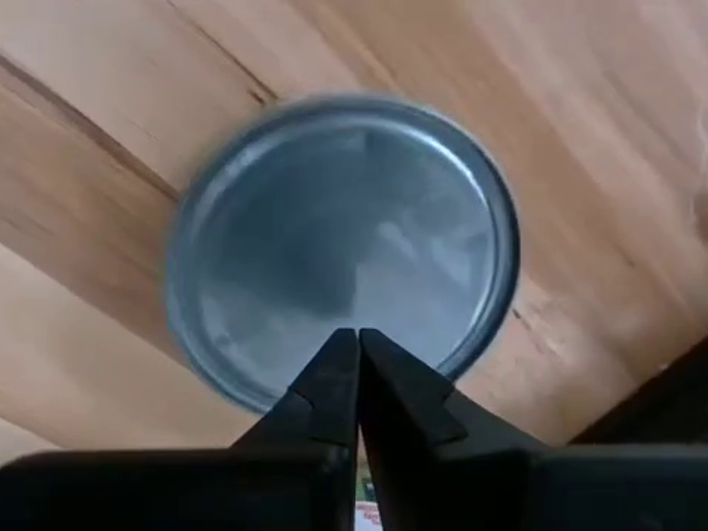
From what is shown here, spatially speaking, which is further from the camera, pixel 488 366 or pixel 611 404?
pixel 611 404

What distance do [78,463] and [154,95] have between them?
0.353 feet

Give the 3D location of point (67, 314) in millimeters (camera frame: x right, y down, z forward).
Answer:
(-86, 15, 136)

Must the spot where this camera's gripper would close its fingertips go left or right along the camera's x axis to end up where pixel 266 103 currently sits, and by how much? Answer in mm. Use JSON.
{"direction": "left", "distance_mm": 25}

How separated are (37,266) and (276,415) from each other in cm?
10.4

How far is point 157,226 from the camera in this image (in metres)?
0.13

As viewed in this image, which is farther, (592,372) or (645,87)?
(592,372)

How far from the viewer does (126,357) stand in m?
0.15

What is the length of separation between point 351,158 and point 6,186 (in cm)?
9.3

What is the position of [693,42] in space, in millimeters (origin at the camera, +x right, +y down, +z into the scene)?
(97, -64, 143)

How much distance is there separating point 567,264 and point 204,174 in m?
0.12

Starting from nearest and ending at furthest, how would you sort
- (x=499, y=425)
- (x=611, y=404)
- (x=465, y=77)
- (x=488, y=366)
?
(x=499, y=425) → (x=465, y=77) → (x=488, y=366) → (x=611, y=404)

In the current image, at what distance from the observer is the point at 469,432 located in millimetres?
63

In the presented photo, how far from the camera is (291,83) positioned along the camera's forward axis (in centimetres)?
12.4

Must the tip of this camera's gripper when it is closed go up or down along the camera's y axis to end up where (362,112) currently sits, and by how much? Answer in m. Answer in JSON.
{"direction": "up", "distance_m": 0.060}

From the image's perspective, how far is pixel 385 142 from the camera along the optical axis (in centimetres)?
13.3

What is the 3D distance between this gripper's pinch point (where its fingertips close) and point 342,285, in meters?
0.04

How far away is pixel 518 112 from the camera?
14.1 centimetres

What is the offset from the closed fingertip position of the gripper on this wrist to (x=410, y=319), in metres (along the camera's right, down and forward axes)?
(0.016, -0.001, 0.047)

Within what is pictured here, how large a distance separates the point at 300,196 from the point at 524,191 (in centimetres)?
6.9

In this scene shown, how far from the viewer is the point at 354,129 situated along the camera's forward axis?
130mm

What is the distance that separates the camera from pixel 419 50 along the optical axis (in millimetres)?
128

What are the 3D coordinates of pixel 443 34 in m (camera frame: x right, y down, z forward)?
(0.023, -0.061, 0.128)

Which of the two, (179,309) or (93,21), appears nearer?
(93,21)

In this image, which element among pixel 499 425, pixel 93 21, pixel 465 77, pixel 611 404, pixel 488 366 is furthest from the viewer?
pixel 611 404

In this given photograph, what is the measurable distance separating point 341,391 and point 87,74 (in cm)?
10.1

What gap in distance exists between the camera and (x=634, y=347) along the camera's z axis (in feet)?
0.61
